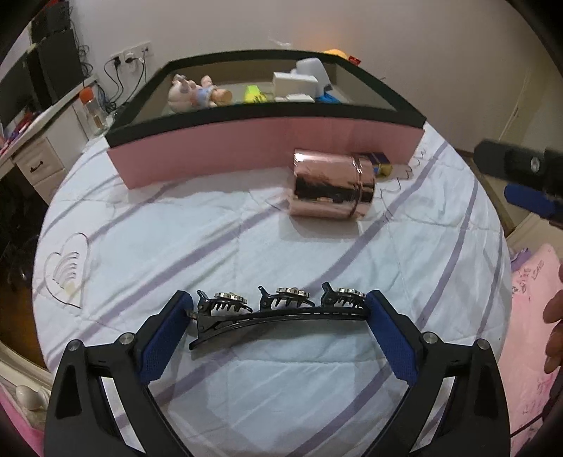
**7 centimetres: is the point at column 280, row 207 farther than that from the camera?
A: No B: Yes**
B

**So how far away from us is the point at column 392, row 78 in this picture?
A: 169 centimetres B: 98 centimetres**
B

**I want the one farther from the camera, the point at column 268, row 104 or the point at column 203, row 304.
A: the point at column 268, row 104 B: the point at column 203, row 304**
A

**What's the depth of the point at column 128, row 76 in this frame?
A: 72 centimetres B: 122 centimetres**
A

